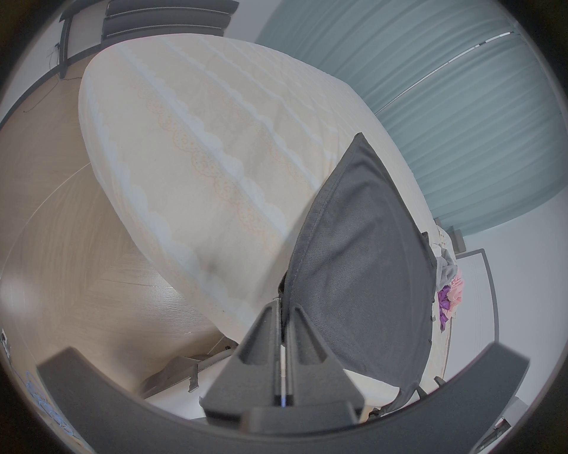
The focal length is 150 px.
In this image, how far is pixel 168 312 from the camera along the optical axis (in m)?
0.350

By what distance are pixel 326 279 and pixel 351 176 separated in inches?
6.46

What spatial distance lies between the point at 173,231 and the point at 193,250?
0.019m

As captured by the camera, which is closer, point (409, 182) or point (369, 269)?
point (369, 269)

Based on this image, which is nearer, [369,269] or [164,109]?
[164,109]

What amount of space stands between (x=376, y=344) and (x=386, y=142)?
829 millimetres

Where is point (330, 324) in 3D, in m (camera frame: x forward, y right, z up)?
(0.124, 0.044, -0.090)

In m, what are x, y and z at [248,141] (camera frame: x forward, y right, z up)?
(0.139, -0.034, 0.084)

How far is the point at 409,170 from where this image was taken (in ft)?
2.829

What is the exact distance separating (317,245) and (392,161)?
0.642 metres

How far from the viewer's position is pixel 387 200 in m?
0.275

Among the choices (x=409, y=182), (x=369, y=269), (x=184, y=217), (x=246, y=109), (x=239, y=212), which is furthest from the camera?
(x=409, y=182)

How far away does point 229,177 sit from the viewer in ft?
0.388

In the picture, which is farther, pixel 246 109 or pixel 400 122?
pixel 400 122

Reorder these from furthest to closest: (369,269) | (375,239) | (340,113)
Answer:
1. (340,113)
2. (375,239)
3. (369,269)

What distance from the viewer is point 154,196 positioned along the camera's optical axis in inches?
3.49

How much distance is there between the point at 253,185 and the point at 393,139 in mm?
1692

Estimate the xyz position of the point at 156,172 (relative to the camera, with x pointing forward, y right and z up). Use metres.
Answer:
(0.090, -0.094, 0.041)

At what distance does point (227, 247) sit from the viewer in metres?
0.106

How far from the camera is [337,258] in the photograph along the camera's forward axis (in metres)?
0.151

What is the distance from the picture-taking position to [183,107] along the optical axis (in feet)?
0.356

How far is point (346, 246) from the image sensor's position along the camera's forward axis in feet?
0.534

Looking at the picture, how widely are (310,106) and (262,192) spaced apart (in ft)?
0.811
